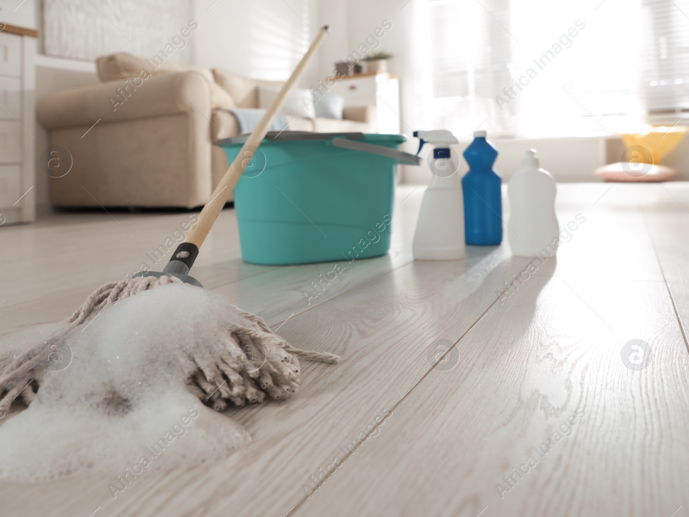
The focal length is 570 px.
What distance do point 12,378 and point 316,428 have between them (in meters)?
0.25

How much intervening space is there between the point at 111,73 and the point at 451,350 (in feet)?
8.29

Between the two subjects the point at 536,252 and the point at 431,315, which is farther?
the point at 536,252

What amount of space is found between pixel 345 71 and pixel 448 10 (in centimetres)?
100

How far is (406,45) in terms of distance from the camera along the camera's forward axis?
15.8ft

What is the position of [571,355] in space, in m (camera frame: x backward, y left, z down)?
(-0.54, -0.21, 0.09)

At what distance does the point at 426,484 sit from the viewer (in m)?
0.33

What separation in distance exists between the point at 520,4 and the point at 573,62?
2.07 feet

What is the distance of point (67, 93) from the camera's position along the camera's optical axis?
8.35 feet

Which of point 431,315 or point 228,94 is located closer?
point 431,315

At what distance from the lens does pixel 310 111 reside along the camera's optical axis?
11.7ft

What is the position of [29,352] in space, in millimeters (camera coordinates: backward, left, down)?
(-467, 255, 76)

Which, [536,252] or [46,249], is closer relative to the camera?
[536,252]

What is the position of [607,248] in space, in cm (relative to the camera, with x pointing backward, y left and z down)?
(-125, -57, -2)

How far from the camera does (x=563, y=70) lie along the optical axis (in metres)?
4.35

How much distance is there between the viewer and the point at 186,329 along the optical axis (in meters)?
0.46

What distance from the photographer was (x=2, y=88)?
1.97 metres

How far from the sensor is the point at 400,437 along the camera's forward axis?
15.2 inches

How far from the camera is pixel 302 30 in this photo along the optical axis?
4.65 metres

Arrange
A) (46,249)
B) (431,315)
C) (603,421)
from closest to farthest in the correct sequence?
(603,421) < (431,315) < (46,249)

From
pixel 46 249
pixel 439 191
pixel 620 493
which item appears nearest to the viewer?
pixel 620 493

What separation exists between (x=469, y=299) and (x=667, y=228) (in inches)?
42.3

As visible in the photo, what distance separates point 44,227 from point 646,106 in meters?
4.04
